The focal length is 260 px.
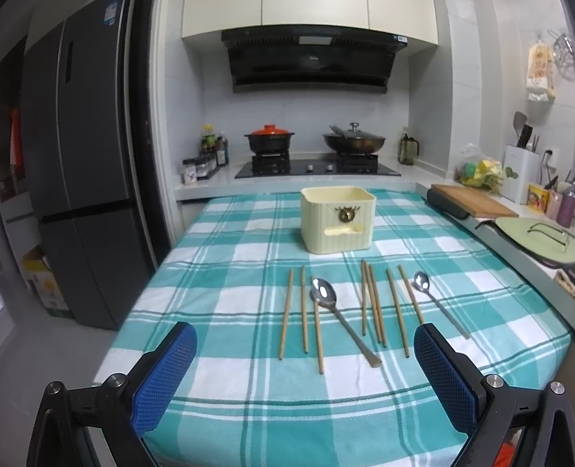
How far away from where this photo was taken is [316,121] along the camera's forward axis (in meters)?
1.436

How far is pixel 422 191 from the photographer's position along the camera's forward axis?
0.945 meters

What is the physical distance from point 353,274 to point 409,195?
0.655 metres

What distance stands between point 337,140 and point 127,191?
0.957m

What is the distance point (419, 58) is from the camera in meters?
1.106

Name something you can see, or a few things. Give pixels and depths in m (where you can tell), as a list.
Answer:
- cream utensil holder (337,219): 0.555 m
- larger spoon (340,317): 0.391 m
- grey fridge (83,175)
- green lidded pan (544,244)
- red-lidded pot (269,137): 1.152 m
- wok (354,141): 1.106 m

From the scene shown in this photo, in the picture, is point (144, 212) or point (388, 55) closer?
point (144, 212)

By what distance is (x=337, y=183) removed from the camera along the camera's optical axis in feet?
3.322

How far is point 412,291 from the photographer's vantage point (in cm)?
43.7

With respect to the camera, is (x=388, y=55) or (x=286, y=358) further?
(x=388, y=55)

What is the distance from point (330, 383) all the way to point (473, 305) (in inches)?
12.47

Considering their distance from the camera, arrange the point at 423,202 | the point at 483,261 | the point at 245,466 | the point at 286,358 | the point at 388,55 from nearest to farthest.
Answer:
1. the point at 245,466
2. the point at 286,358
3. the point at 483,261
4. the point at 423,202
5. the point at 388,55

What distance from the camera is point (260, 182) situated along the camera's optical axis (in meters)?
1.014

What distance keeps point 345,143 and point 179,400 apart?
1149 mm

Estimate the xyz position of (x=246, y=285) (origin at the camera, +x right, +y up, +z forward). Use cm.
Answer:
(-7.9, -9.9, 49.0)

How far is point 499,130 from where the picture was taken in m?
0.821

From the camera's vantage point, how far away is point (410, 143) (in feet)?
4.381

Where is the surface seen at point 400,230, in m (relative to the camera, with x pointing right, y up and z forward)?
(0.320, 0.013, 0.689)
